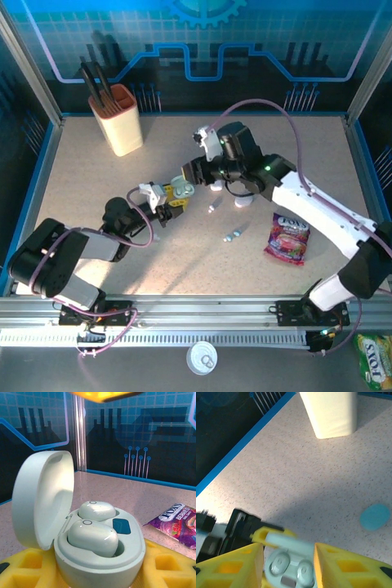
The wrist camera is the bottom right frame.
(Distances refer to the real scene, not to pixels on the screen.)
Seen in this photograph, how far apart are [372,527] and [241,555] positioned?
0.985 ft

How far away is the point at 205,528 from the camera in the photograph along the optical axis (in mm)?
145

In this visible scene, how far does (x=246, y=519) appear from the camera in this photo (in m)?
0.21

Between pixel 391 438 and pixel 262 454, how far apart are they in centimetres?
38.3

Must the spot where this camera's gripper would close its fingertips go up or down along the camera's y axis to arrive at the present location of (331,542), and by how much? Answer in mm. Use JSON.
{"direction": "down", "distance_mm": 77}

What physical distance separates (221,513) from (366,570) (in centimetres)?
50.5

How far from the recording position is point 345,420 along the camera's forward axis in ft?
1.37

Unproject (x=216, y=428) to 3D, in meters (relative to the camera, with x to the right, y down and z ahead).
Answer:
(-0.285, -0.225, 0.570)

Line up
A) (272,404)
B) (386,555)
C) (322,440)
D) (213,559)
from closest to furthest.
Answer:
(213,559)
(386,555)
(322,440)
(272,404)

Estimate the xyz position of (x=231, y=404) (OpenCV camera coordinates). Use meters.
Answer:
(-0.225, -0.311, 0.566)

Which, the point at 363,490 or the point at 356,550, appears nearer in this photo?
the point at 356,550

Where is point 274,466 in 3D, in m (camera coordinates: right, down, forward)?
(-0.063, -0.073, 0.507)

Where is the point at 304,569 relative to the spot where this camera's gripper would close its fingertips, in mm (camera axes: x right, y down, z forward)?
(13, 38, 54)

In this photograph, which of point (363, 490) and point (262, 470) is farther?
point (262, 470)

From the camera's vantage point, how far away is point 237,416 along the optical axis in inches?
23.78

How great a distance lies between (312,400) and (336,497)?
0.23m

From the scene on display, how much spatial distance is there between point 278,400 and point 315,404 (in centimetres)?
37.1

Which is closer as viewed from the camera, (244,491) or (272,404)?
(244,491)

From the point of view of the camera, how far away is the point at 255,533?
181mm

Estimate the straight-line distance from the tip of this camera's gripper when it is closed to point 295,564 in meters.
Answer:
0.07

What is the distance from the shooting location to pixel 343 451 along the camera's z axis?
1.452 ft

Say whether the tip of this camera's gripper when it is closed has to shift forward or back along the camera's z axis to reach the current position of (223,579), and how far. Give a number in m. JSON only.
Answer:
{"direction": "back", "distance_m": 0.037}

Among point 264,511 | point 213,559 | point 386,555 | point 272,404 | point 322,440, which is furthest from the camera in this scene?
point 272,404

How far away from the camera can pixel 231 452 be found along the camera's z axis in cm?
63.1

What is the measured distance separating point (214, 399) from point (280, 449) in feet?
0.91

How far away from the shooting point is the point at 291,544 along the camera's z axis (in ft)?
0.45

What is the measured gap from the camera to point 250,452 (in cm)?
58.0
